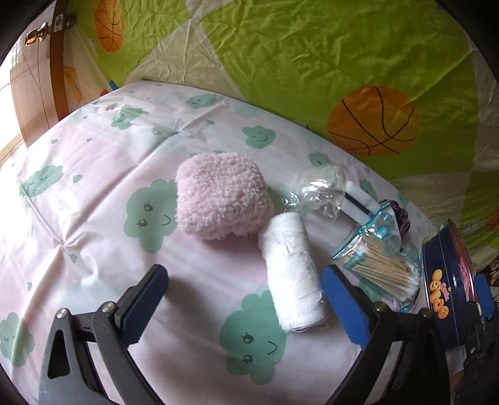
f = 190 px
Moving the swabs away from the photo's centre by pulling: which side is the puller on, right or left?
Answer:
Right
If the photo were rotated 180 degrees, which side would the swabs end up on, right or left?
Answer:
Left
